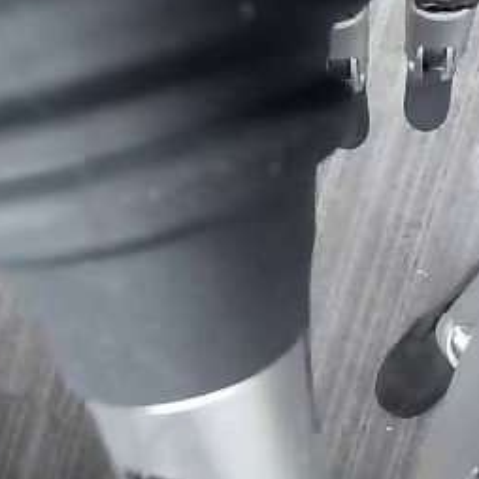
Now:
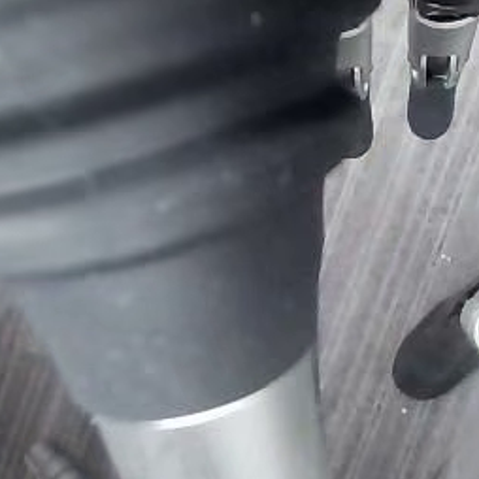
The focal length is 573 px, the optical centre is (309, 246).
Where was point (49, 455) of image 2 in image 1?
out of view
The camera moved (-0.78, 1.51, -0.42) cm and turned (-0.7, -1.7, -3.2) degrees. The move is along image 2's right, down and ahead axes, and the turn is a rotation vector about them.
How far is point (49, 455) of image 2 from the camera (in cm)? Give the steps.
Match in image 1: out of view, so can't triangulate
Depth ≈ 67.5 cm
